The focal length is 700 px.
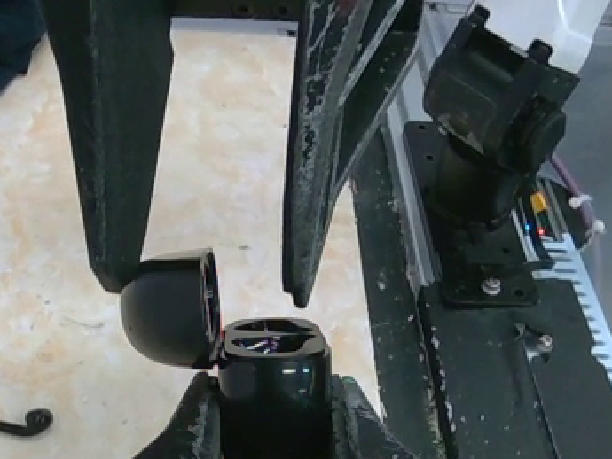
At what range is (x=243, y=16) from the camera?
0.18 metres

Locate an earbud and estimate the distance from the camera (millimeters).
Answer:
[31, 426], 379 millimeters

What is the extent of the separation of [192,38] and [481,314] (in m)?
0.39

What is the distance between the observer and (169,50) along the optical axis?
168 millimetres

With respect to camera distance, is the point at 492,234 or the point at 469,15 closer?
the point at 469,15

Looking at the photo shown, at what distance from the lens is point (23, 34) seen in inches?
23.41

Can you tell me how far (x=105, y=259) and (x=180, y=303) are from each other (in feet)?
0.06

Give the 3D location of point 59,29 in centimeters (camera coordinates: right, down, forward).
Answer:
(-4.4, -3.5, 12.6)

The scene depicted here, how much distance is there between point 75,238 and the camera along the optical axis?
0.49 m

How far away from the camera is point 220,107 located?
61.1 centimetres

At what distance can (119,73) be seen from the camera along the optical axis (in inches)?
5.21

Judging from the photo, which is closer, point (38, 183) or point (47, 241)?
point (47, 241)

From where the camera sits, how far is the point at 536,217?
21.98 inches

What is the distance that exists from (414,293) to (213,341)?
39.7 cm

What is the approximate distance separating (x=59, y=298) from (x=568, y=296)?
35.5 cm

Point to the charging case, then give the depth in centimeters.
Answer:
(274,412), 11.3 centimeters

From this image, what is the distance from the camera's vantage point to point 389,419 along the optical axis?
43.5 cm

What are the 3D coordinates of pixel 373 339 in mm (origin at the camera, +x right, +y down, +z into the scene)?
(47, 77, 480)
